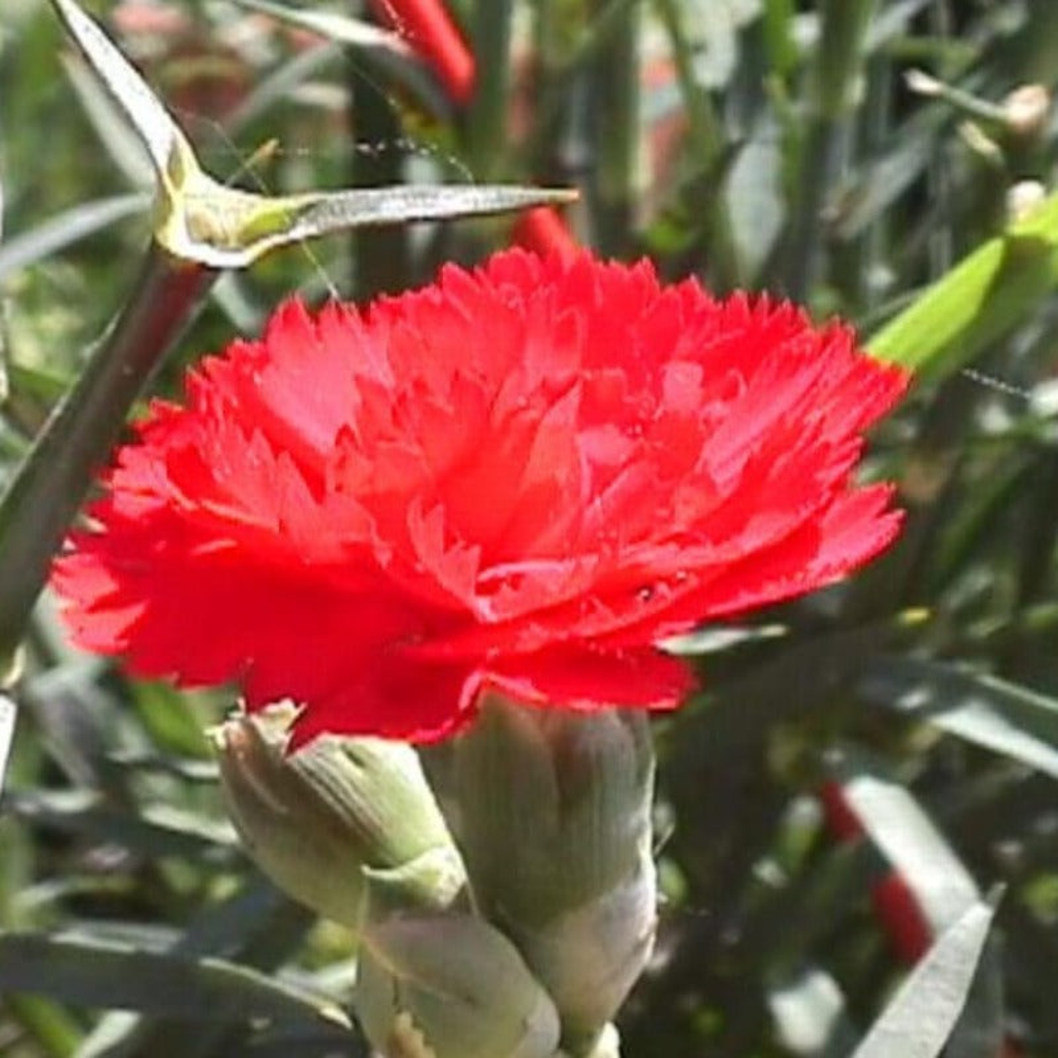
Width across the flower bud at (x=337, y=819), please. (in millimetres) 11mm or so.
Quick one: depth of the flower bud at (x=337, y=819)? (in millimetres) Looks like 290mm.
